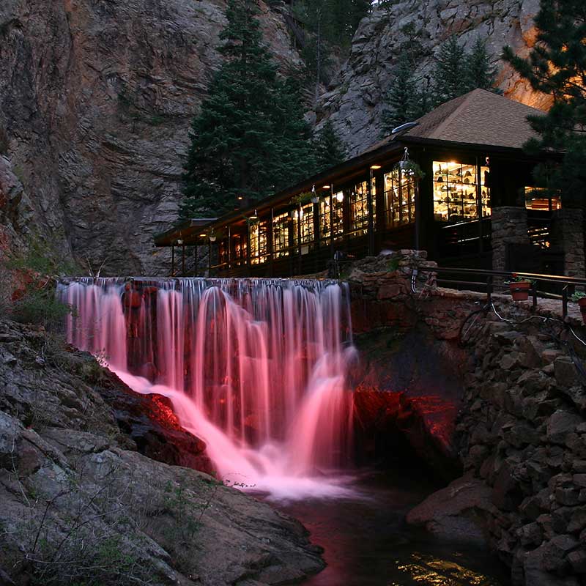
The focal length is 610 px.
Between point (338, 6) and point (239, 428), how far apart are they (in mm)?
66867

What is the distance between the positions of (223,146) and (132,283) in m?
24.3

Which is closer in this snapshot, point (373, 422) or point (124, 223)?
point (373, 422)

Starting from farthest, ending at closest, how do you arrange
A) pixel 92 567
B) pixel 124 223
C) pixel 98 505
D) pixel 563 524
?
pixel 124 223 > pixel 563 524 > pixel 98 505 > pixel 92 567

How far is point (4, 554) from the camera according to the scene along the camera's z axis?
454 centimetres

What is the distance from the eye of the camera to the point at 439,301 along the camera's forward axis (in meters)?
14.3

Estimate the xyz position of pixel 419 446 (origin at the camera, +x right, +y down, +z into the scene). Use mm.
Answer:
(2771, 3365, 13414)

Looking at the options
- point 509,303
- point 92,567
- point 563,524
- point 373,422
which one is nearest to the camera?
point 92,567

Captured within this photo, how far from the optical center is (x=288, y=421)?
49.6 ft

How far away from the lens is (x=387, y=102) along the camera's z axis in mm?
43438

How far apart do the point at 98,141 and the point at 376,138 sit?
20511 millimetres

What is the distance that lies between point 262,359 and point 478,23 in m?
41.6

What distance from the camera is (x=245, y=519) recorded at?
27.1ft

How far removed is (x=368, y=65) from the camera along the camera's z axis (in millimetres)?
52938

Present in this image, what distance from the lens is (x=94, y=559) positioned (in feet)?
16.0

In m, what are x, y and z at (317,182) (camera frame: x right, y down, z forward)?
(0.98, -4.39, 24.34)

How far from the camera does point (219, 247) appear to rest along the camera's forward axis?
39938mm

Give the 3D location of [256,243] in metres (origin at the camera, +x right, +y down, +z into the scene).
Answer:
(-2.09, -2.80, 34.59)

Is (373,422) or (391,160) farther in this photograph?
(391,160)

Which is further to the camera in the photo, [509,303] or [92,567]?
[509,303]

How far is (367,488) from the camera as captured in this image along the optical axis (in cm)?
1291

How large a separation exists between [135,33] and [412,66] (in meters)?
22.2

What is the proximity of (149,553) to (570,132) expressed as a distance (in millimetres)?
18066
